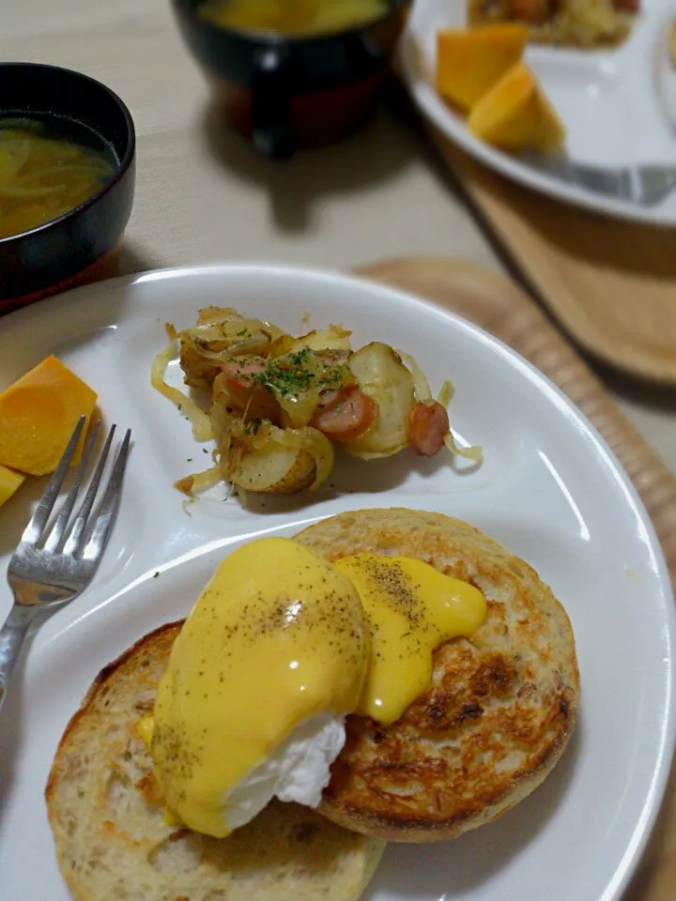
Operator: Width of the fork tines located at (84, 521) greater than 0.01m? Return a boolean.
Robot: true
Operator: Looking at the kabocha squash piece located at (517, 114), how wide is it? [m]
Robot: ~0.033m
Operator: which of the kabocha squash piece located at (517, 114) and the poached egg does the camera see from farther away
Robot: the kabocha squash piece
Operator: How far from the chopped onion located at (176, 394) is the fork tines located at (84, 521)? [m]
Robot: ~0.057m
